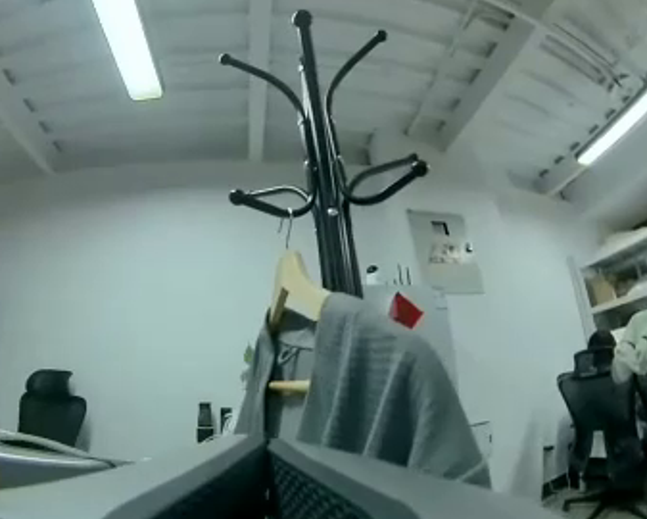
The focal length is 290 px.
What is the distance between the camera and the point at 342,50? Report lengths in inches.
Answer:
Approx. 62.5 inches
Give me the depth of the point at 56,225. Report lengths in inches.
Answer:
Approx. 61.8 inches
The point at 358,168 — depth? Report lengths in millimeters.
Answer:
Approx. 2290 millimeters
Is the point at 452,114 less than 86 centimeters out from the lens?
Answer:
No
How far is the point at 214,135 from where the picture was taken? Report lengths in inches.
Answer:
Approx. 79.7 inches
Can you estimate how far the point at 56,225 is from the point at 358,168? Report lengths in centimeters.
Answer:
Approx. 233.8 centimeters
